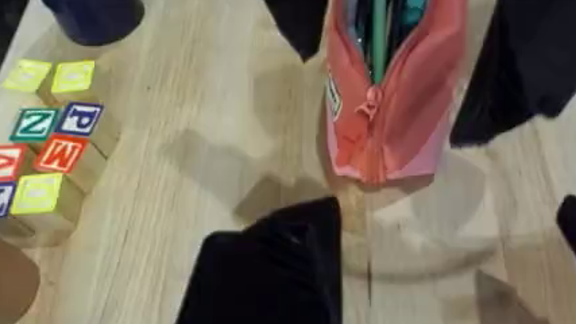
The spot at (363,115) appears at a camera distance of 29.5 centimetres.
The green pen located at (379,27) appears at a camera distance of 37.7 centimetres.
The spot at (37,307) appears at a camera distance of 34.2 centimetres.
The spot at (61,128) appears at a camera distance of 38.1 centimetres.
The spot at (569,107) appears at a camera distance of 36.8 centimetres.
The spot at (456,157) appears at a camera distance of 35.8 centimetres.
